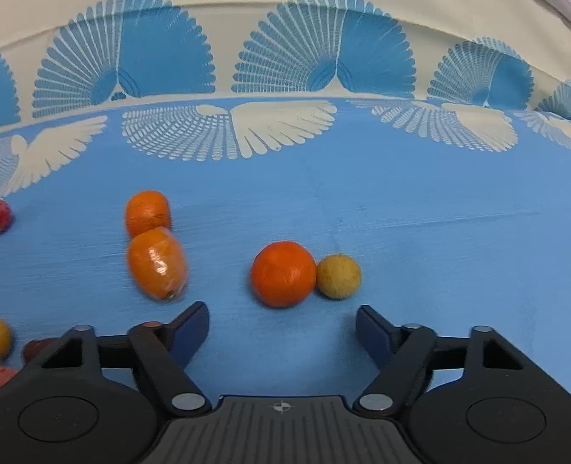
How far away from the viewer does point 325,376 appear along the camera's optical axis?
13.7cm

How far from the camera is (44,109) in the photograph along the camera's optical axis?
0.329 m

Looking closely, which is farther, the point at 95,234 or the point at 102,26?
the point at 102,26

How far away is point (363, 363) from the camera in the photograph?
14.2cm

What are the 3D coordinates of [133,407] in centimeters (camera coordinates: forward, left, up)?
(5.2, 3.0, -3.5)

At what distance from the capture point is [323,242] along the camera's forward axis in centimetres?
20.3

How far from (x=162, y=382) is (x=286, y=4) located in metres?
0.429

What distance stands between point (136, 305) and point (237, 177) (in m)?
0.136

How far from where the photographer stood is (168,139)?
313 mm

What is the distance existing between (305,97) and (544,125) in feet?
1.451

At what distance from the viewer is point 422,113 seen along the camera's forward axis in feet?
1.249

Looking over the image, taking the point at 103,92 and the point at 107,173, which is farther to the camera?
the point at 103,92

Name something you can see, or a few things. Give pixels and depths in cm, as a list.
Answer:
- blue cloth [456,247]: 19.9 cm

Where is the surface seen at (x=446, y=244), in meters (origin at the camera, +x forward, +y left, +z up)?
(0.201, -0.112, -0.009)

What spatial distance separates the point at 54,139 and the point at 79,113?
0.164 ft

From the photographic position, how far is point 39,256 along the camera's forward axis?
0.621 ft

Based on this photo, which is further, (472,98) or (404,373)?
(472,98)

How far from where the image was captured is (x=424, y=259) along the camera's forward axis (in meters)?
0.191
